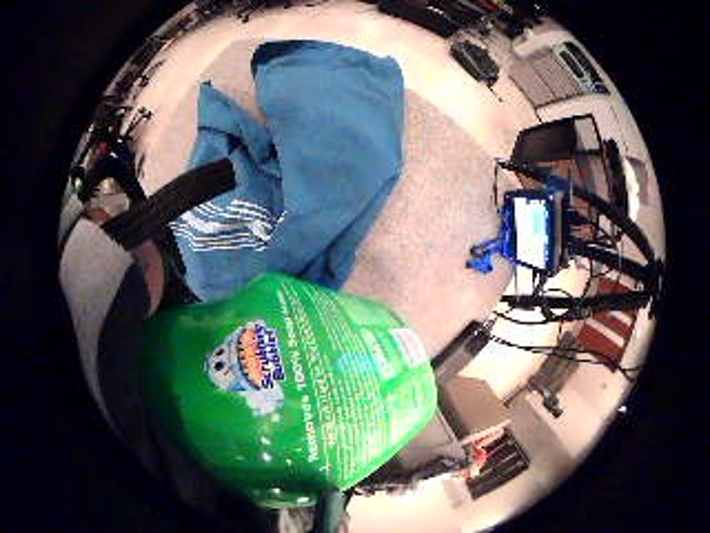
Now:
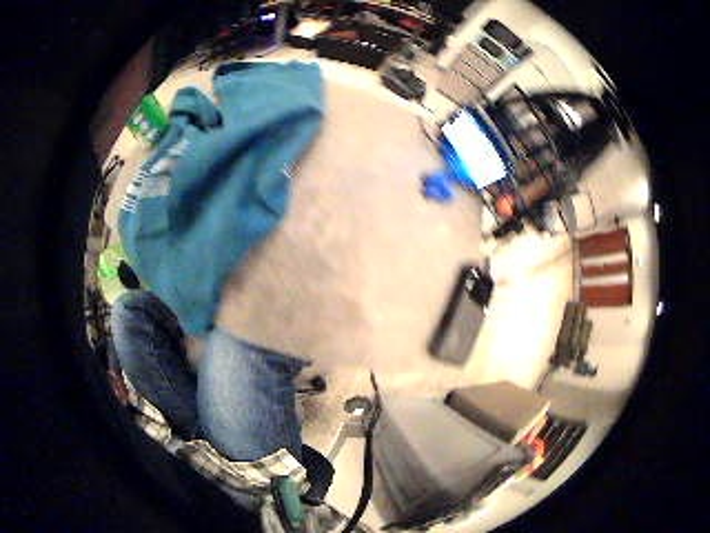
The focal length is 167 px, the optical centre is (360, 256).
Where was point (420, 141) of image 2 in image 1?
[486, 204]
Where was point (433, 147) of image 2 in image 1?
[495, 215]
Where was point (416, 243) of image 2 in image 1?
[444, 305]
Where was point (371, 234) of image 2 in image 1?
[414, 298]
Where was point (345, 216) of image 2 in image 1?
[397, 283]
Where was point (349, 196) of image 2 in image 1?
[405, 266]
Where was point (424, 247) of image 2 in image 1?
[449, 308]
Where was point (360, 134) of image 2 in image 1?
[432, 194]
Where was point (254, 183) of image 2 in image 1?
[325, 260]
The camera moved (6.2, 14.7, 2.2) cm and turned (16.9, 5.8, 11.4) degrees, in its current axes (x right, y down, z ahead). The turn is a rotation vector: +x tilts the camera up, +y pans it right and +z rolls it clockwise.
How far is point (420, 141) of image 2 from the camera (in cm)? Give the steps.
Match in image 1: (486, 204)
Lens distortion: too large to triangulate
Depth by eye ≈ 23.7 cm
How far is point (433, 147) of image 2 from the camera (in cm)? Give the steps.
Match in image 1: (495, 215)
Lens distortion: too large to triangulate
Depth by eye ≈ 24.3 cm
